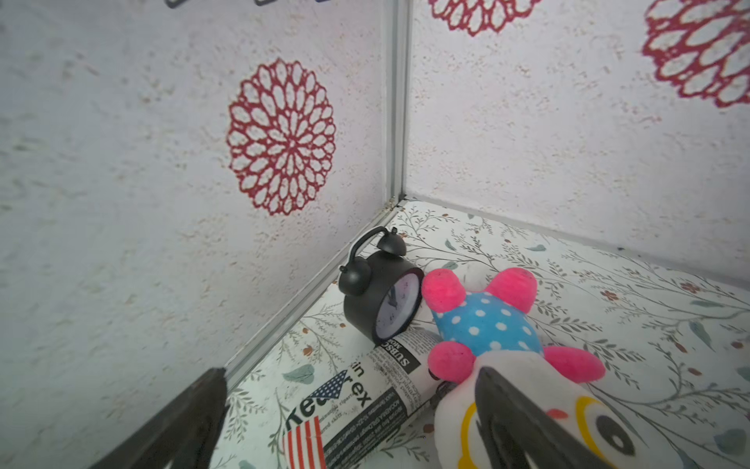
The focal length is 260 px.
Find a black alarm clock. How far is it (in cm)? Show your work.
Pixel: (379, 280)
Edges: (343, 307), (412, 264)
Apparent span = √((412 − 343)² + (307 − 264)²) = 81 px
Real span ≈ 8.1 cm
Distance from the camera = focal length × real span / apparent span = 260 × 8.1 / 81 = 26.0 cm
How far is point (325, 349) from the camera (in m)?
0.286
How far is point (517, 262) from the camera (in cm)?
34.9
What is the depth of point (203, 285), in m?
0.288
